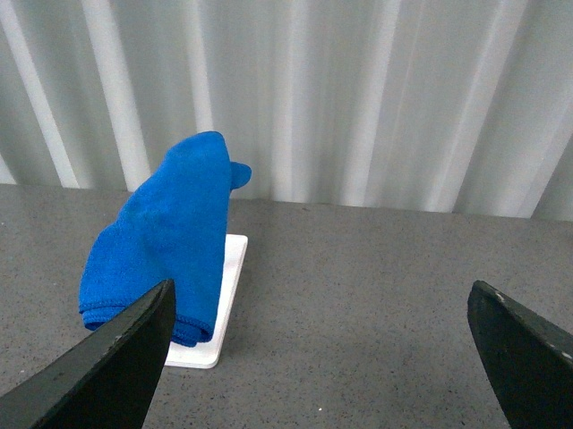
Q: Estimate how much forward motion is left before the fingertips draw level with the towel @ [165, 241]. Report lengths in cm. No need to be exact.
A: 20 cm.
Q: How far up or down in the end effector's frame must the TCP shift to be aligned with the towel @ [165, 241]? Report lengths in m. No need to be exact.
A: Down by 0.11 m.
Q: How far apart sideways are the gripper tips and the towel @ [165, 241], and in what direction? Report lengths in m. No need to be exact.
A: Left by 0.12 m.
